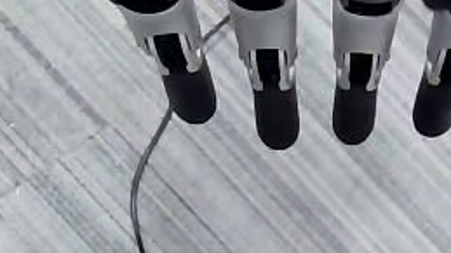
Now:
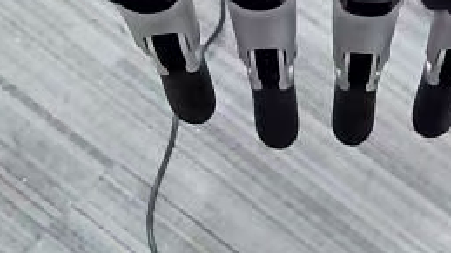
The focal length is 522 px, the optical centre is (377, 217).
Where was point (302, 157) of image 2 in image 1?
[294, 154]
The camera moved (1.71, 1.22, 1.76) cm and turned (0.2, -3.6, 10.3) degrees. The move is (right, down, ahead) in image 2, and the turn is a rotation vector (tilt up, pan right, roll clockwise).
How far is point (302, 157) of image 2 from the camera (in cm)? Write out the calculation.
Same point in image 1: (294, 154)
Lens distortion: small
Without the rotation = (294, 154) rotated by (-0.2, 3.6, -10.3) degrees = (318, 169)
Parallax in x = 318 - 302 = 16 px
Pixels from centre = 318 - 377 = -59 px
Depth = (focal length * move right - pixels from centre * move ahead) / parallax = (522 * 1.71 - (-59) * 1.76) / 16 = (892.62 - (-103.84)) / 16 = 996.46 / 16 = 62.3 cm
